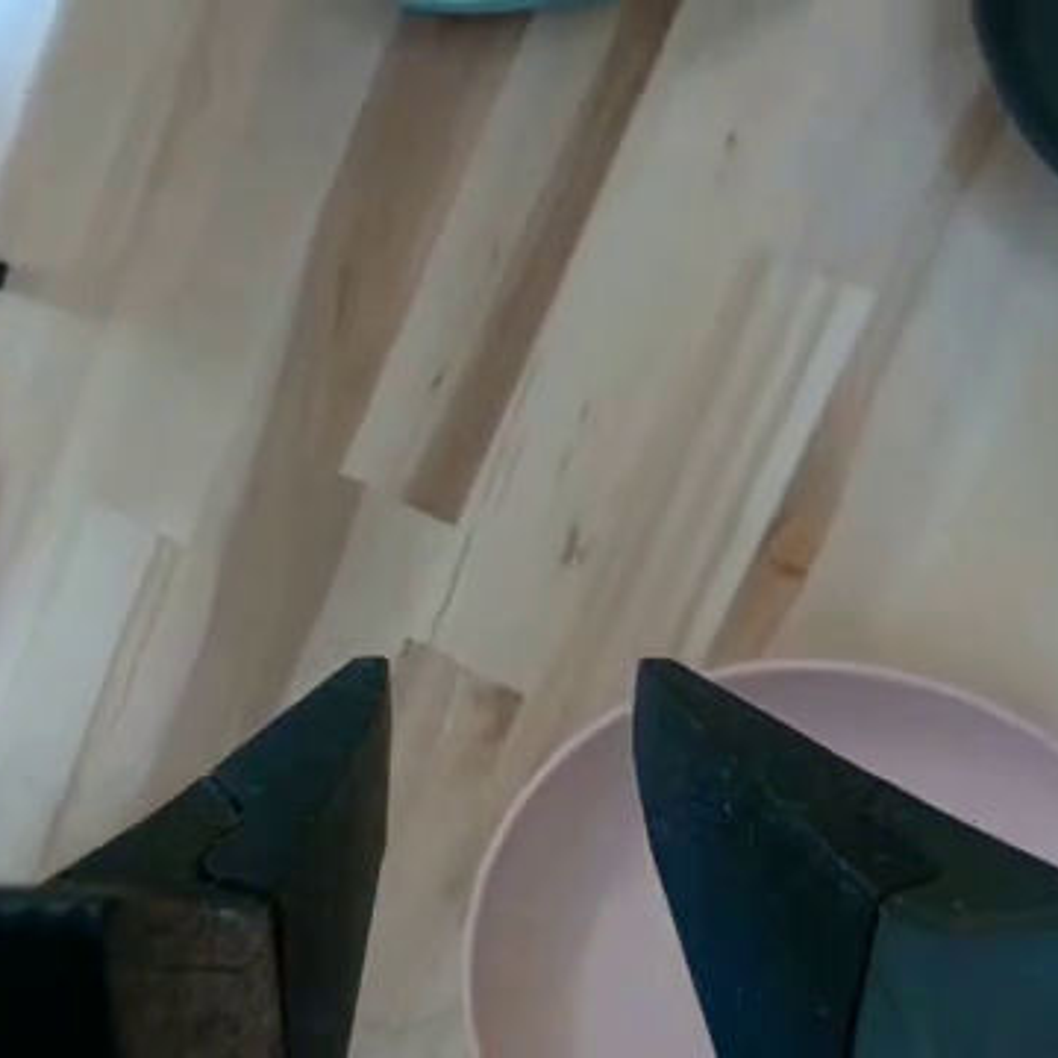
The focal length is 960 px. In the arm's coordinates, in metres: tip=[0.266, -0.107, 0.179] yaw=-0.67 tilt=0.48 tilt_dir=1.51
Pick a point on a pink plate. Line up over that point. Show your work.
Pink plate: at (918, 759)
Spot straight below the gripper: (657, 624)
Error right in the image ≈ 0.071 m
Error up in the image ≈ -0.037 m
Image right, in the arm's axes = (cos(yaw), sin(yaw)) = (cos(-0.67), sin(-0.67)) = (0.784, -0.621)
Image up, in the arm's axes = (-sin(yaw), cos(yaw)) = (0.621, 0.784)
Move = error right × image right + error up × image up = 0.071 × (0.784, -0.621) + (-0.037) × (0.621, 0.784) = (0.033, -0.073) m
New position = tip + move = (0.266, -0.107) + (0.033, -0.073) = (0.299, -0.180) m
Distance to move = √(0.033² + (-0.073)²) = 0.080 m
Lined up before the move (within 0.02 m)? 0.080 ≥ 0.02, so no
